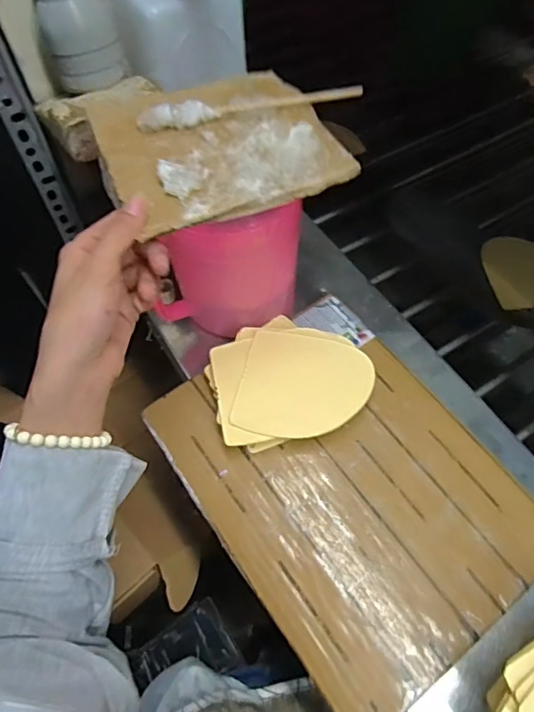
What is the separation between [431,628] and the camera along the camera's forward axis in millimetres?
390

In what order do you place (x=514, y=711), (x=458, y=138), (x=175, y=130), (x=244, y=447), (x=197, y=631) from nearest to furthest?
(x=514, y=711), (x=175, y=130), (x=244, y=447), (x=197, y=631), (x=458, y=138)

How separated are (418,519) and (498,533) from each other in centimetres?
7.1

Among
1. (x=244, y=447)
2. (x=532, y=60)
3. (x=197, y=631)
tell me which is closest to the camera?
(x=244, y=447)

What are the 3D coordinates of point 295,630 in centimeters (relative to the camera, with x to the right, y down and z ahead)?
(2.4, 22.1, 40.5)

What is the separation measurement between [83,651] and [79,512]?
0.08 m

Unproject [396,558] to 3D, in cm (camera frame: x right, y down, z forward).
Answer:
(11.1, 17.2, 42.0)

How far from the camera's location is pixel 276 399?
482 millimetres

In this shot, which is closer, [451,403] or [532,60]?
[451,403]

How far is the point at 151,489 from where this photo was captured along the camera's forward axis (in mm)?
671

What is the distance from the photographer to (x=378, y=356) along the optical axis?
1.712ft

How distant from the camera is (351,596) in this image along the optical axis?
1.352 feet

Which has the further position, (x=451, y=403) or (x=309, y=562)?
(x=451, y=403)

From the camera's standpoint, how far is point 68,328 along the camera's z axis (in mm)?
321

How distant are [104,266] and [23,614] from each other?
21.9 cm

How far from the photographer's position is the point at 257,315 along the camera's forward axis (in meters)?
0.53

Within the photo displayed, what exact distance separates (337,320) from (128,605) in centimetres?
40.8

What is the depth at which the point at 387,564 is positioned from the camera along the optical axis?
419 millimetres

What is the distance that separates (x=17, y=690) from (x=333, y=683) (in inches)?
8.78

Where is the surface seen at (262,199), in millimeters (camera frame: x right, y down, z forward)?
(-3, -113, 363)

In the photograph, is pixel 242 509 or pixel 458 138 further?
pixel 458 138

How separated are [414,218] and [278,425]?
1.304 feet

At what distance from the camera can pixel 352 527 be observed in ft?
1.44
